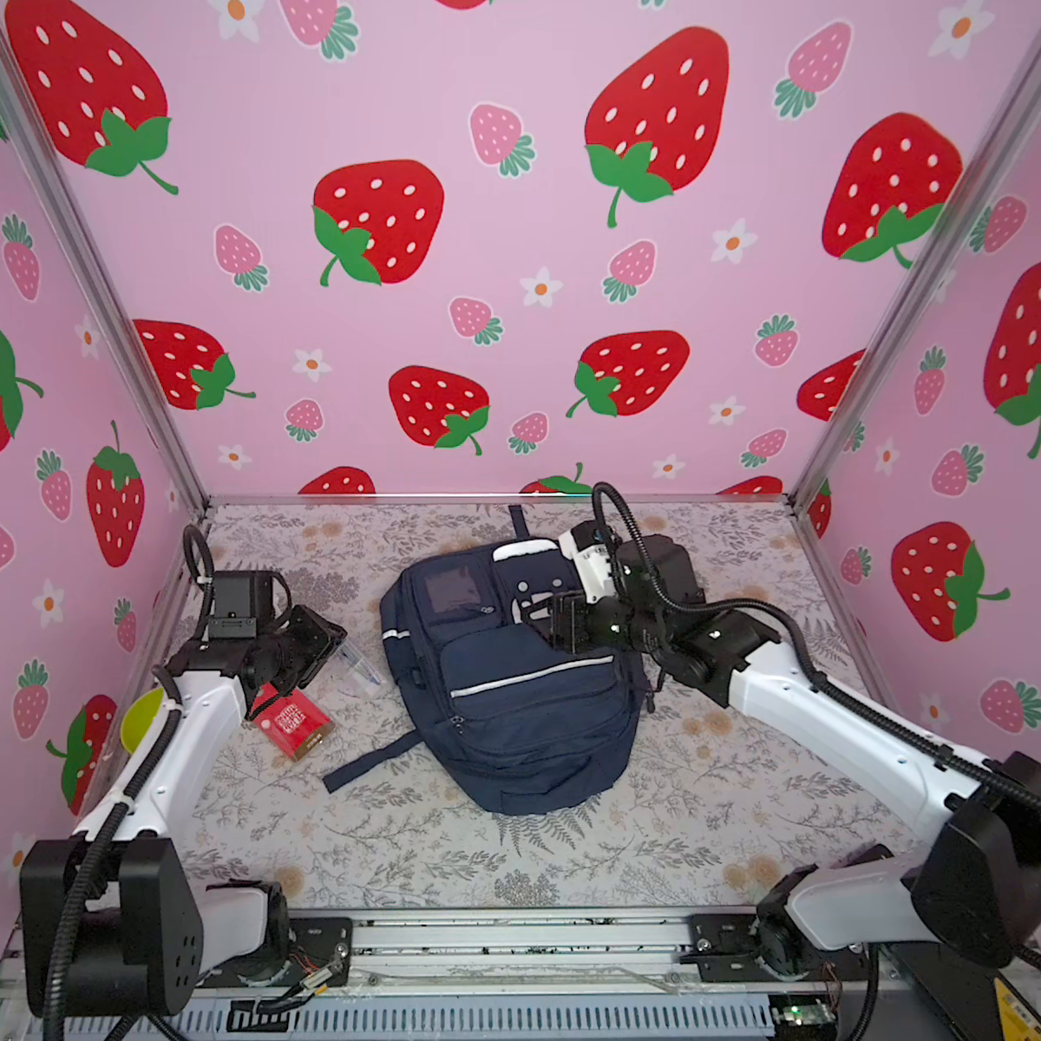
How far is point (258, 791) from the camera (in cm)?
88.5
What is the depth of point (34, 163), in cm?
78.7
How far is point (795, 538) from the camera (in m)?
1.200
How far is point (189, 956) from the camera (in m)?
0.447
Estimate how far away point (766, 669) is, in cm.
54.9
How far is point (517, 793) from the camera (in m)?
0.818
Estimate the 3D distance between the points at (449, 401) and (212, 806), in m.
0.742
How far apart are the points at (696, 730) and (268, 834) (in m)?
0.622
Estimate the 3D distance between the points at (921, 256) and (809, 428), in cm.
31.6
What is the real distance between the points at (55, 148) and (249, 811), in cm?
90.0
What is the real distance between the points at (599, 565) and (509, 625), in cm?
27.4
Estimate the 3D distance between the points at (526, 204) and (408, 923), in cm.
95.8
